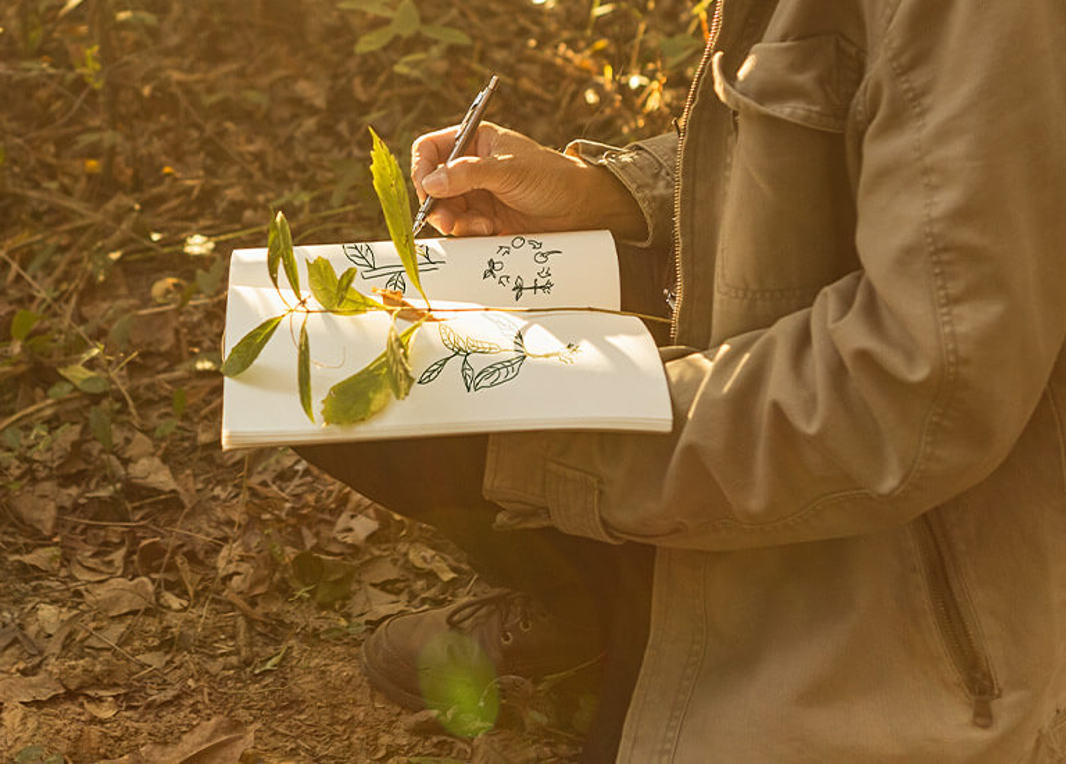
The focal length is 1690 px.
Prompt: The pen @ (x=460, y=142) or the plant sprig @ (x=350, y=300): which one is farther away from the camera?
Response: The pen.

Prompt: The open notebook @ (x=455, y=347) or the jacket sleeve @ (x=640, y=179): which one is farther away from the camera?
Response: The jacket sleeve.

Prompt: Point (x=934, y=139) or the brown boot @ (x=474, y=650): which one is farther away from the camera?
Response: The brown boot @ (x=474, y=650).

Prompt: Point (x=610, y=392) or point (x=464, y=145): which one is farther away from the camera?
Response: Point (x=464, y=145).

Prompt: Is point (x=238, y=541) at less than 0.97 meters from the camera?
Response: No.

